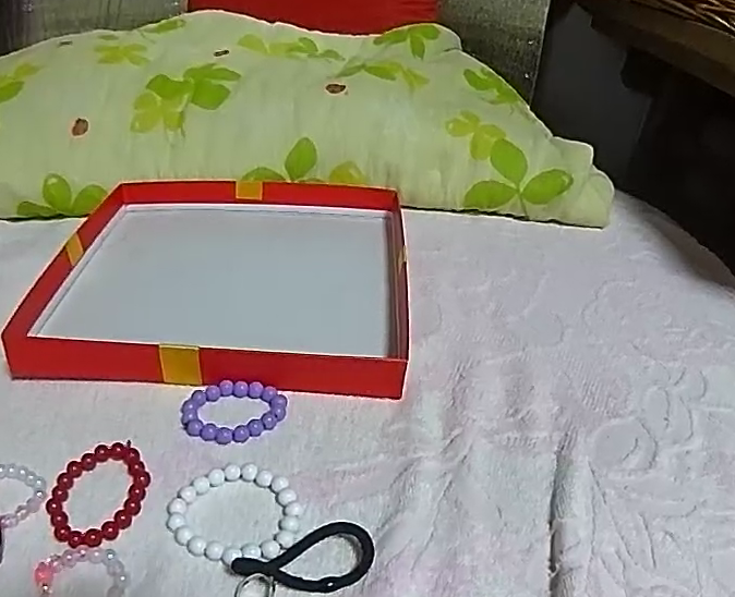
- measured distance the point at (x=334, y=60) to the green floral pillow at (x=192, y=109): 20.9 centimetres
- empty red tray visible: true
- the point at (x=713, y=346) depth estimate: 52.7 centimetres
